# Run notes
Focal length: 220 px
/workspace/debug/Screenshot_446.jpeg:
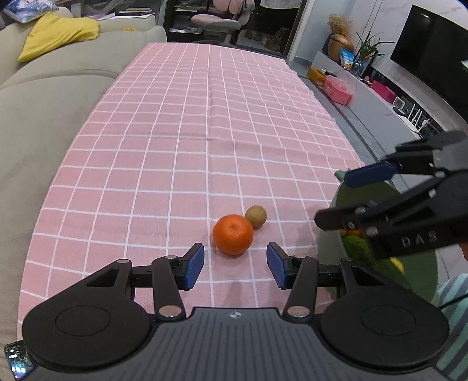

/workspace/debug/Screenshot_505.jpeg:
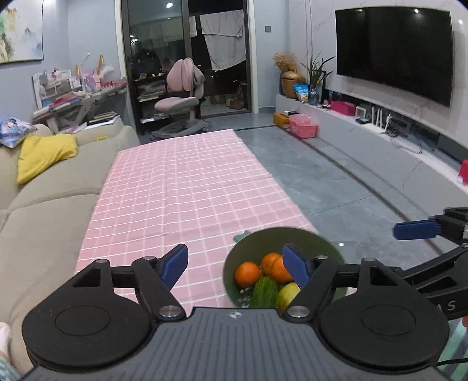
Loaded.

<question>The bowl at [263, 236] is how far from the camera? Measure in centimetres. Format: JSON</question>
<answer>{"estimate_cm": 38.0}</answer>
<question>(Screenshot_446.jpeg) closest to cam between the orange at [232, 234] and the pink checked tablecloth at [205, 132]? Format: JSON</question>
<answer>{"estimate": "orange"}</answer>
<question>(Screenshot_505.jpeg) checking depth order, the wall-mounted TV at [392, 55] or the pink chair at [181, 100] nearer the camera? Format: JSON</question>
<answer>{"estimate": "wall-mounted TV"}</answer>
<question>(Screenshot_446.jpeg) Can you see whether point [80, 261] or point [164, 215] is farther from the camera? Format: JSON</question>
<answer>{"estimate": "point [164, 215]"}</answer>
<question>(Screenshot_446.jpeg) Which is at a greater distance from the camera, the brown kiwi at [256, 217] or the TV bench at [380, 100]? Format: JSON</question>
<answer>{"estimate": "TV bench"}</answer>
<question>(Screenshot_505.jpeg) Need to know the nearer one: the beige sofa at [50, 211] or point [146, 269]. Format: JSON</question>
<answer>{"estimate": "point [146, 269]"}</answer>
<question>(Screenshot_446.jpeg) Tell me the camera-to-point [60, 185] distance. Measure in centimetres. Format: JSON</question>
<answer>{"estimate_cm": 23.6}</answer>
